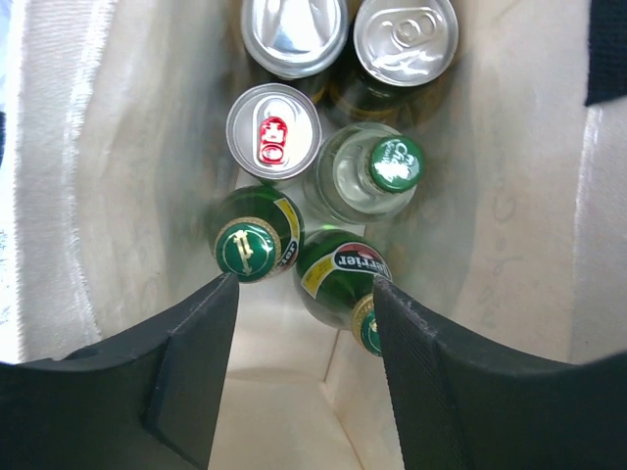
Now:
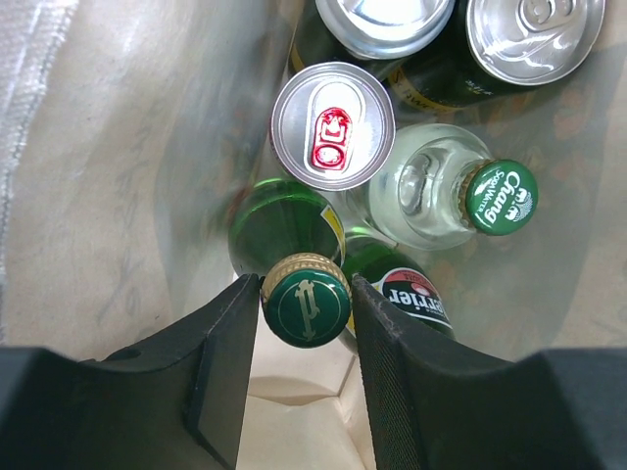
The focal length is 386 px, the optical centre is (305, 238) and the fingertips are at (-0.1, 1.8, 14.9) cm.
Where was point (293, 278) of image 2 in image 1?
[232, 230]
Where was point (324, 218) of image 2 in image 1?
[277, 205]
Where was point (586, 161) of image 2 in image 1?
[466, 136]
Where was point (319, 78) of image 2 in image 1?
[259, 97]
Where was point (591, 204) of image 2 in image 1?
[473, 168]
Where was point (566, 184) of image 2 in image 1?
[460, 157]
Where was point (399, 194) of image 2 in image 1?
[335, 179]
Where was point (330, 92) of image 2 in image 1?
[268, 106]
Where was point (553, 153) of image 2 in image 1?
[451, 136]
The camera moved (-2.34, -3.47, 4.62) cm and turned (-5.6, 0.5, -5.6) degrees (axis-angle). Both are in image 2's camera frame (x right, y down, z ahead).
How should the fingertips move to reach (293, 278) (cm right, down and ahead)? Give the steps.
Same point in image 1: (232, 230)
Lens distortion: small
Corrected for the turn = (232, 230) rotated by (5.6, -0.5, 5.6) degrees = (231, 185)
Parallax in y = 185 − 278 = -93 px
Pixels from centre = 185 − 238 = -53 px
Depth = (focal length × move down − pixels from centre × move ahead) ÷ parallax = (386 × (-3.47) − (-53) × 4.62) ÷ (-93) = (-1339.42 − (-244.86)) ÷ (-93) = -1094.56 ÷ (-93) = 11.8 cm
Right of the camera = (x − centre x) × depth ÷ focal length = (293 − 305) × 11.8 ÷ 386 = -0.4 cm
Down from the camera = (y − centre y) × depth ÷ focal length = (278 − 238) × 11.8 ÷ 386 = 1.2 cm
Offset = (right, down, depth) − fingertips = (-0.4, 1.2, 11.8) − (-0.1, 1.8, 14.9) = (-0.3, -0.6, -3.1) cm
Would the fingertips close on that exact spot? no
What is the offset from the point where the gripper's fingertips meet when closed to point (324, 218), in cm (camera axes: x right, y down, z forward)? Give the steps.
Same point in image 1: (277, 205)
Lens distortion: small
Corrected for the turn = (277, 205) rotated by (5.6, -0.5, 5.6) degrees = (278, 164)
Parallax in y = 164 − 218 = -54 px
Pixels from centre = 164 − 238 = -74 px
Depth = (focal length × move down − pixels from centre × move ahead) ÷ parallax = (386 × (-3.47) − (-74) × 4.62) ÷ (-54) = (-1339.42 − (-341.88)) ÷ (-54) = -997.54 ÷ (-54) = 18.5 cm
Right of the camera = (x − centre x) × depth ÷ focal length = (324 − 305) × 18.5 ÷ 386 = 0.9 cm
Down from the camera = (y − centre y) × depth ÷ focal length = (218 − 238) × 18.5 ÷ 386 = -1.0 cm
Offset = (right, down, depth) − fingertips = (0.9, -1.0, 18.5) − (-0.1, 1.8, 14.9) = (1.0, -2.8, 3.6) cm
Would the fingertips close on that exact spot? no
